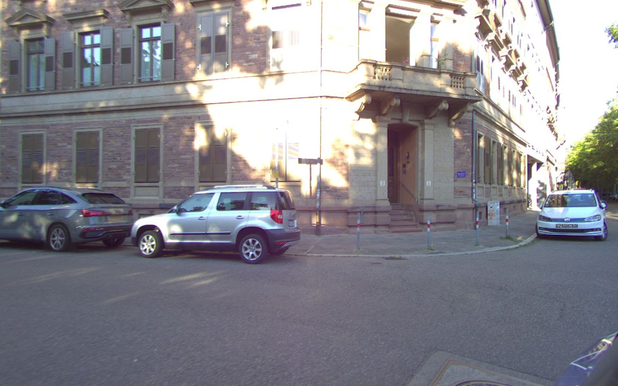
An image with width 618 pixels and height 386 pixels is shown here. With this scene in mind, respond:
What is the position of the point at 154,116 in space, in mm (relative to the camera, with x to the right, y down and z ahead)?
(-5973, -2827, 13534)

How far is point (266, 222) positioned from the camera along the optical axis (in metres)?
7.58

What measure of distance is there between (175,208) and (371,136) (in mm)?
7300

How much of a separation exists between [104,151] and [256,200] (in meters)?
9.58

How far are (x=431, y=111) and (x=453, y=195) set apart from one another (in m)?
3.20

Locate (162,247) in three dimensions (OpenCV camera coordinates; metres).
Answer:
(-3.37, 1.21, 8.11)

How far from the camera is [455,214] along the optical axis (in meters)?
13.8

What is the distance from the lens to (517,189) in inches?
853

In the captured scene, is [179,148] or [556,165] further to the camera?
[556,165]

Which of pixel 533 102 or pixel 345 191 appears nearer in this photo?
pixel 345 191

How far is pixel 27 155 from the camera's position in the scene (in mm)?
14773

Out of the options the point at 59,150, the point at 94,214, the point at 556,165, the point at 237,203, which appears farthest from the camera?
the point at 556,165

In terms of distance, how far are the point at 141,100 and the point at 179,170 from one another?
123 inches

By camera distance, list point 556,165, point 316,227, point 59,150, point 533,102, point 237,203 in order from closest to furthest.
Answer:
point 237,203, point 316,227, point 59,150, point 533,102, point 556,165

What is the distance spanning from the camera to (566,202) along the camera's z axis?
45.4ft

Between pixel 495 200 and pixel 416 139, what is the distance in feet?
16.9

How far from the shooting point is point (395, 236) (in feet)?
38.4

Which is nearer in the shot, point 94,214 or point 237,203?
point 237,203

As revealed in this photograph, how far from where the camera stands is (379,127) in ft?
41.5

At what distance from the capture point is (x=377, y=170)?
1269cm

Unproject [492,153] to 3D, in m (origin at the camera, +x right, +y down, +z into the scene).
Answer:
(8.32, -1.74, 16.59)

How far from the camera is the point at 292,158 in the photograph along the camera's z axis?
1241 cm

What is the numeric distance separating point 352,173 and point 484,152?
711 centimetres
